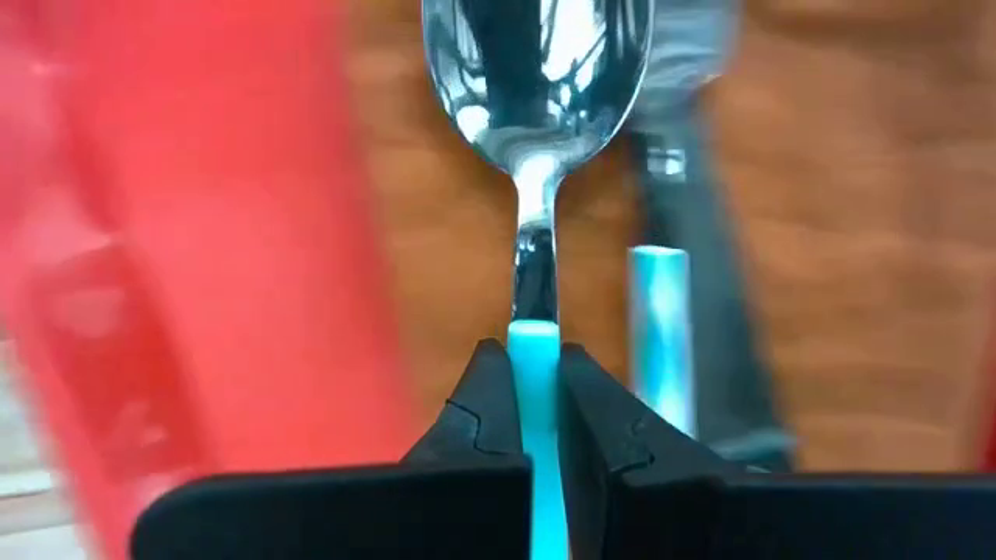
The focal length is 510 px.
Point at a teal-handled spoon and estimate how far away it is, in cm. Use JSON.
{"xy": [536, 70], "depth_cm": 9.0}
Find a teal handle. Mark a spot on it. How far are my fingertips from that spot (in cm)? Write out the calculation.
Where the fingertips would meet: pixel (548, 372), depth ≈ 11.0 cm
Teal handle: pixel (659, 318), depth ≈ 10.3 cm
Forward = object depth - fingertip depth = 10.3 - 11.0 = -0.7 cm
Right of the fingertips ≈ 2.2 cm
Down from the fingertips ≈ -1.2 cm
Total distance = sqrt(forward^2 + right^2 + down^2) = sqrt((-0.7)^2 + 2.2^2 + (-1.2)^2) = 2.6 cm
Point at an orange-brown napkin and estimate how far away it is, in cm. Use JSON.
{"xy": [842, 234], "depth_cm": 10.5}
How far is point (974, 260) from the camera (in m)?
0.107
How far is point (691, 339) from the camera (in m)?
0.104
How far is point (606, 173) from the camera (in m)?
0.103
